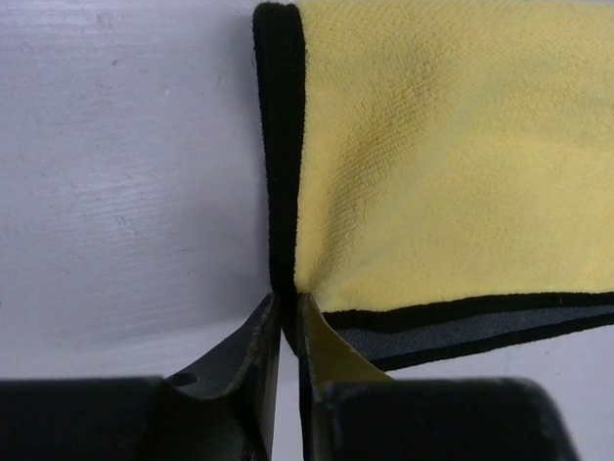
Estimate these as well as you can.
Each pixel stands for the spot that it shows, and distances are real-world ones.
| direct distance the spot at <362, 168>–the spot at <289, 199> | 3 centimetres |
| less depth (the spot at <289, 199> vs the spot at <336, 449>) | the spot at <336, 449> |
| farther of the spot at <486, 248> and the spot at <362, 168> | the spot at <486, 248> |
